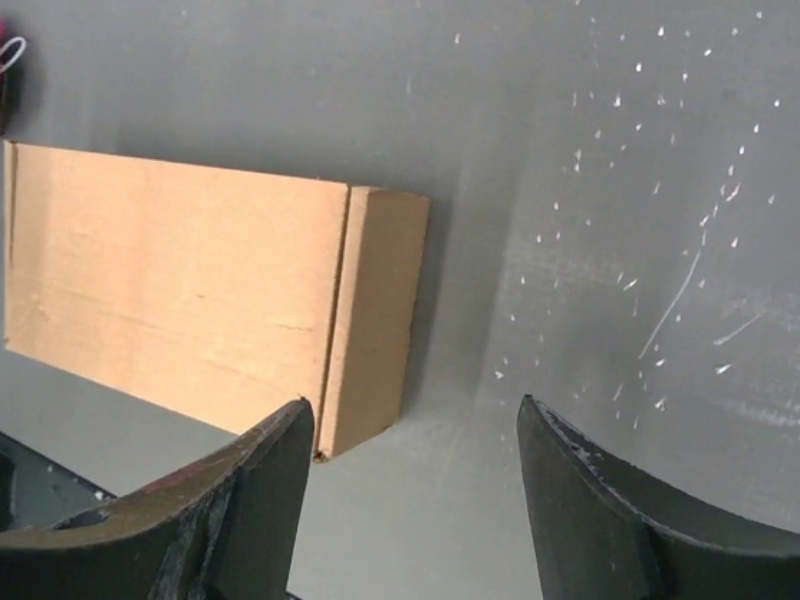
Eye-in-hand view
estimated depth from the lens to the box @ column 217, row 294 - 19.8 cm.
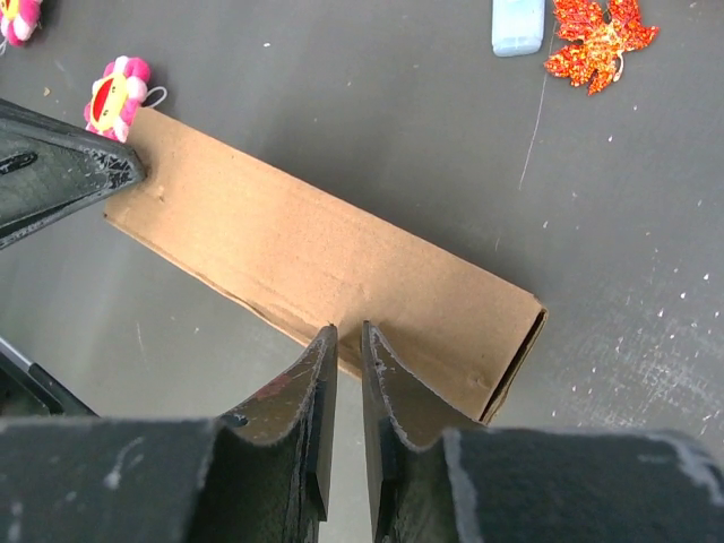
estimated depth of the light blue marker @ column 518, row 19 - 20.6 cm.
